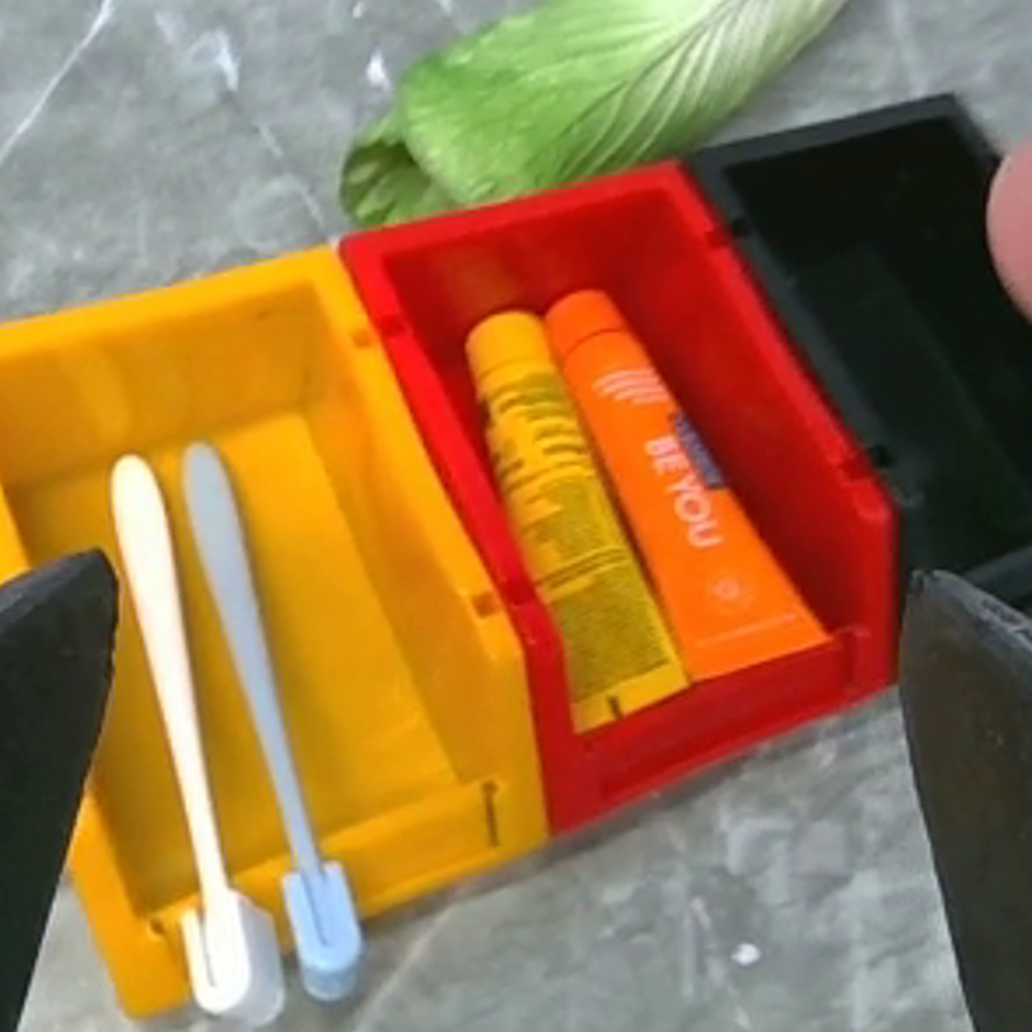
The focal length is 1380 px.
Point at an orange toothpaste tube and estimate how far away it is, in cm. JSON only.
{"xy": [739, 617], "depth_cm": 41.6}
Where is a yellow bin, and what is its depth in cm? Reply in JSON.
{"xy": [257, 358], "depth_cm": 42.6}
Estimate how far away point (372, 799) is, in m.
0.406
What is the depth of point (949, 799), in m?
0.129
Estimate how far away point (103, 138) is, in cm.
50.9
